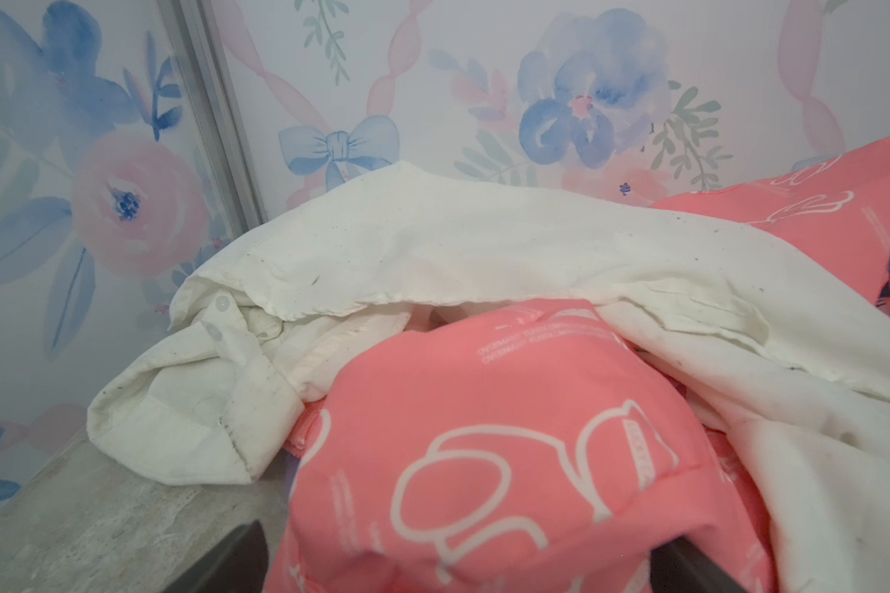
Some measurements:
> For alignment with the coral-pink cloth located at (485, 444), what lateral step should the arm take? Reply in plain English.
0.8 cm right to line up with the coral-pink cloth located at (485, 444).
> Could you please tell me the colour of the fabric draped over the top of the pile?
Off-white
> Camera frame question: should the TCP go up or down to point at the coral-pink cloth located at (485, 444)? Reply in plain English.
Up, in the image.
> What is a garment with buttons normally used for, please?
Wearing on the body
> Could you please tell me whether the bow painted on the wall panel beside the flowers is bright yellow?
No, the bow painted on the panel is light blue.
